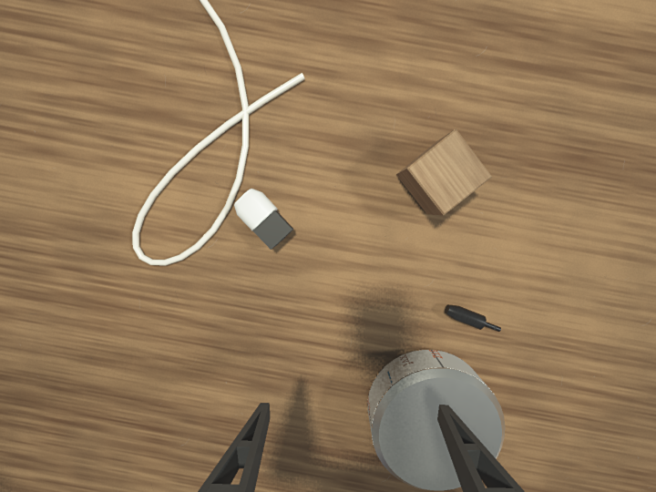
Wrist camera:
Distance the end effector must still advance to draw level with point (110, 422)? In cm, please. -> Around 7.5 centimeters to go.
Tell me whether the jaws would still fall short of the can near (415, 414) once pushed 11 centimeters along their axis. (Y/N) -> N.
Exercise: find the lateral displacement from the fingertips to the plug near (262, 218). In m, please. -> I'd say 0.055 meters to the left.
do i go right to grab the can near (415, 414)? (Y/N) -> Y.
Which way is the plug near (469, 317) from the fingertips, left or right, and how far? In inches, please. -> For the plug near (469, 317): 3.3 inches to the right.
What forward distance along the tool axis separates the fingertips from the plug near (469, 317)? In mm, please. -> The plug near (469, 317) is 79 millimeters ahead.
